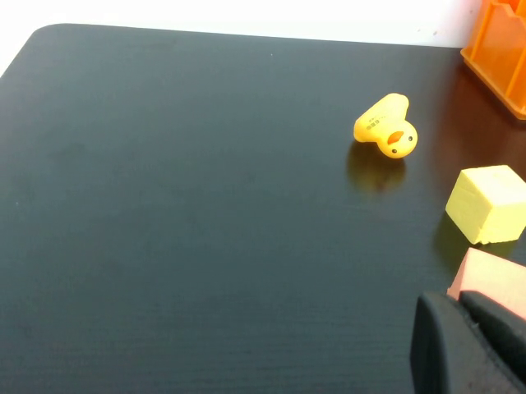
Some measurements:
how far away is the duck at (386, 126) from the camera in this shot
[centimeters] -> 37.8 centimeters
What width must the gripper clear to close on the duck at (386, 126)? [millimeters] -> 43 millimeters
